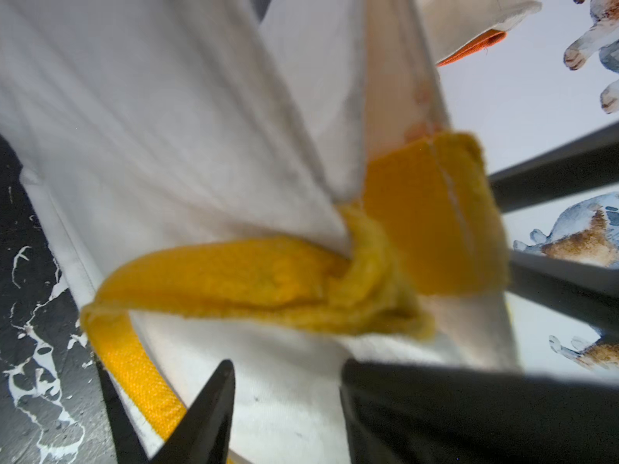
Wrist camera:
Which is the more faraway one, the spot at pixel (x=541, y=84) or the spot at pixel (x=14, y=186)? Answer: the spot at pixel (x=541, y=84)
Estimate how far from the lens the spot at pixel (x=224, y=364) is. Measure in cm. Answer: 8.9 cm
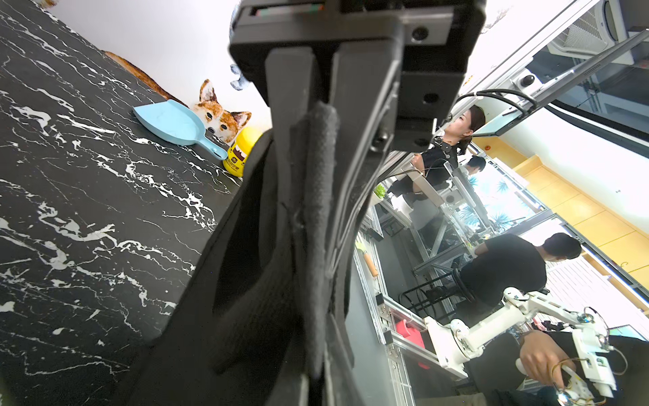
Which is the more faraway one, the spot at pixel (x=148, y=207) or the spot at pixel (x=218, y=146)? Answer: the spot at pixel (x=218, y=146)
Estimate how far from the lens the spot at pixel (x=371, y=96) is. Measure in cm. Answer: 6.9 cm
